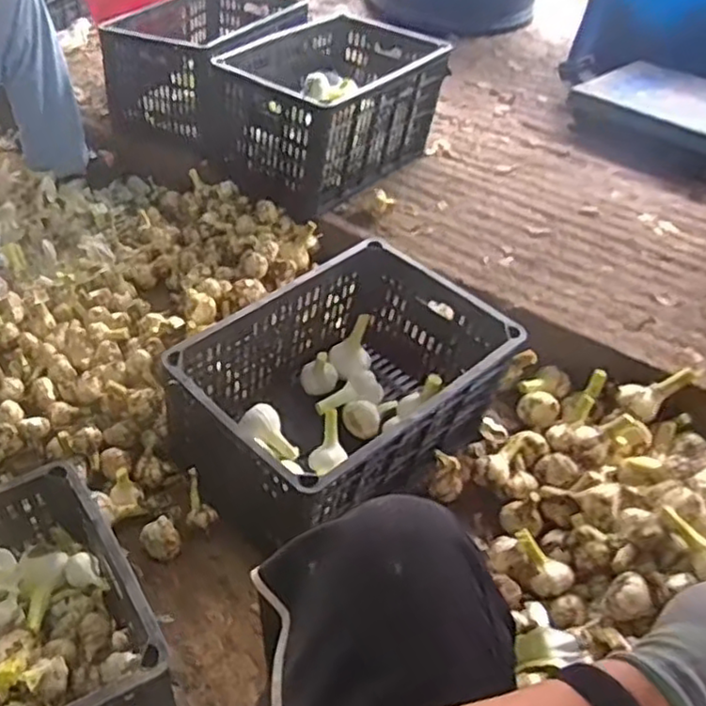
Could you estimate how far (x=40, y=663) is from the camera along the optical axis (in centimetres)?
62.4

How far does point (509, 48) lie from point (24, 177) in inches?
58.19

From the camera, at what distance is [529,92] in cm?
197.9

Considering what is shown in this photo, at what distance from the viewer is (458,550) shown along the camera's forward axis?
48.5 cm

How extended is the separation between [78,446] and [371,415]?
0.467 meters

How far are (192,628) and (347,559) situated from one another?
0.482 meters

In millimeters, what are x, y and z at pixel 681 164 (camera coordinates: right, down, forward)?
(694, -400, 1694)

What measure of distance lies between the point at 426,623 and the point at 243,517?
541 millimetres

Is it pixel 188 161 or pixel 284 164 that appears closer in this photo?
pixel 284 164

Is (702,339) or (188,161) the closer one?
(702,339)

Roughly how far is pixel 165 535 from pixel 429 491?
16.34 inches

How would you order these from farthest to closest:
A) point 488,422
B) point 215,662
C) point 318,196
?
point 318,196 → point 488,422 → point 215,662

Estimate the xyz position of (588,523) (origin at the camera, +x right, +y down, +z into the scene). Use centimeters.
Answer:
(31.0, 23.9, 97.3)

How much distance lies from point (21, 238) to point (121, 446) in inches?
26.93

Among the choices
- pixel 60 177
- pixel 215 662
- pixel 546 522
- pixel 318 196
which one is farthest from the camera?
pixel 60 177

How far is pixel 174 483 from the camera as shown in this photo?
3.486 ft

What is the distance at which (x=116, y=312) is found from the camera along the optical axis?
1.238 m

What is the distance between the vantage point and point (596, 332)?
4.013ft

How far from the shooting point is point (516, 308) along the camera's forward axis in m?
1.255

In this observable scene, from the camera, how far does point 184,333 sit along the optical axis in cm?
104.5

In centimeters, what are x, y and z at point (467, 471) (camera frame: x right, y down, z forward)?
(17.5, 19.7, 111.3)

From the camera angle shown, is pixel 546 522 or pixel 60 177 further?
pixel 60 177

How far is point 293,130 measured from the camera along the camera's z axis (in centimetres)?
131.9
